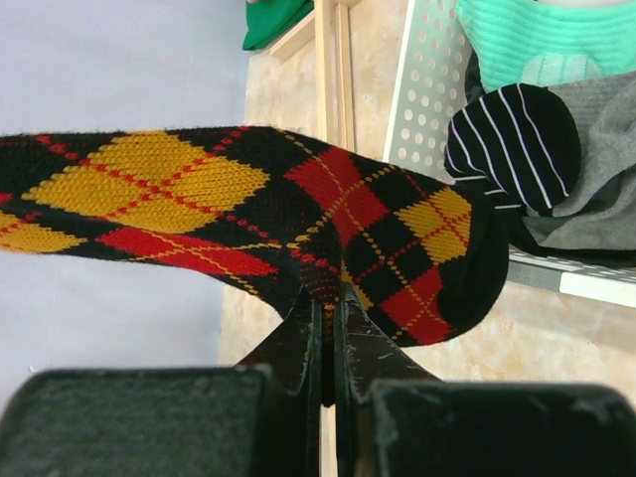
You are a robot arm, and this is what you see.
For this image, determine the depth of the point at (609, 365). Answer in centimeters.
26.7
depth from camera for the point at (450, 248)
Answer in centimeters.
15.5
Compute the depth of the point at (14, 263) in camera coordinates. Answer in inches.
22.5
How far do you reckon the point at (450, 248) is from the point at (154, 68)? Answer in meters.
0.622
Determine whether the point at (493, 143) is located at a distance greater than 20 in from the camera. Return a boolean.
false
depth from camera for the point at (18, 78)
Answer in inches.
21.7
